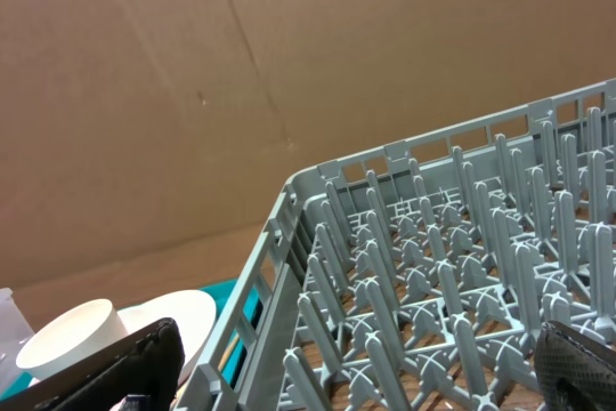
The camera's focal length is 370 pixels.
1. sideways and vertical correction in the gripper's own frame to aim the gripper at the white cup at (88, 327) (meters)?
You'd move 0.239m to the left and 0.162m down.
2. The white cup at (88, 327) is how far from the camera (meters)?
I'd estimate 0.324m.
